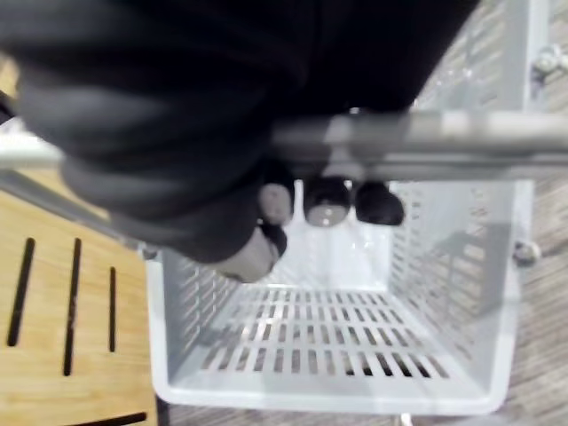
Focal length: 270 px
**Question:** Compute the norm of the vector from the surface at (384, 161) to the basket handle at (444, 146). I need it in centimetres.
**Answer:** About 1.5 cm

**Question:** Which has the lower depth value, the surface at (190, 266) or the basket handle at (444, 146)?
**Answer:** The basket handle at (444, 146)

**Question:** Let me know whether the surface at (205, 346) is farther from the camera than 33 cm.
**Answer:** Nope

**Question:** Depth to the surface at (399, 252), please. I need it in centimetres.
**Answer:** About 34.1 cm

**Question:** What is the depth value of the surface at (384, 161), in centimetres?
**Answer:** About 7.8 cm

